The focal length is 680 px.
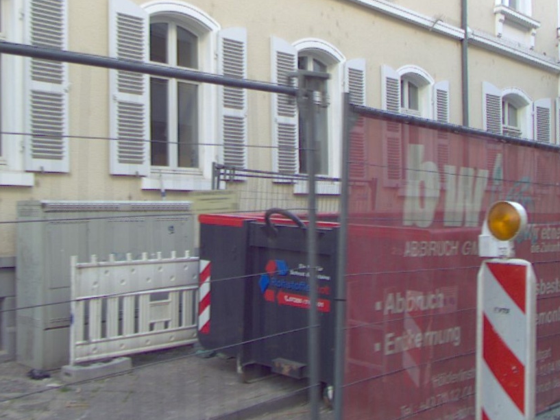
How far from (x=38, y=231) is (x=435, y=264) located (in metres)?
3.98

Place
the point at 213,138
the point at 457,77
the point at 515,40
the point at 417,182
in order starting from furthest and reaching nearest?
the point at 515,40 > the point at 457,77 > the point at 213,138 > the point at 417,182

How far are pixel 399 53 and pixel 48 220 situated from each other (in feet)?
26.1

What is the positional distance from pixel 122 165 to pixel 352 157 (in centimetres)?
491

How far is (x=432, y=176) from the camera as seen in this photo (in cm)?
382

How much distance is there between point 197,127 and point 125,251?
101 inches

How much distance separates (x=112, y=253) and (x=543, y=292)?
12.2 feet

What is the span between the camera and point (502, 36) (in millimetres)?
15275

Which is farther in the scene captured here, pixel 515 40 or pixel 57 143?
pixel 515 40

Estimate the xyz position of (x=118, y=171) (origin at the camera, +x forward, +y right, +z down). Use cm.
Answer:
(769, -187, -43)

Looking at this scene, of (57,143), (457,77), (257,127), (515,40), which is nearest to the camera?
(57,143)

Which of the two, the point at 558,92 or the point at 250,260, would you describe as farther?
the point at 558,92

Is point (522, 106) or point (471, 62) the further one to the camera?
point (522, 106)

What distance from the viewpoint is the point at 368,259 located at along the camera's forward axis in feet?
11.3

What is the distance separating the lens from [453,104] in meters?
13.8

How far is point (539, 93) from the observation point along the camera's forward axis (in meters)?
16.8

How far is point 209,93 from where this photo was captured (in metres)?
9.00

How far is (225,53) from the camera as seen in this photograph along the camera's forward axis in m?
9.04

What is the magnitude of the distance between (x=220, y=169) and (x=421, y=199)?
547 centimetres

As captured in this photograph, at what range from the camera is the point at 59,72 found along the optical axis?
23.3 feet

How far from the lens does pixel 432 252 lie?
3898mm

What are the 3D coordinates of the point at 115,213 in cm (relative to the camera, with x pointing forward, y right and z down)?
(687, -170, 4)

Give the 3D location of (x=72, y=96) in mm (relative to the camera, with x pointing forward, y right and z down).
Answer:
(7284, -2288, -1216)
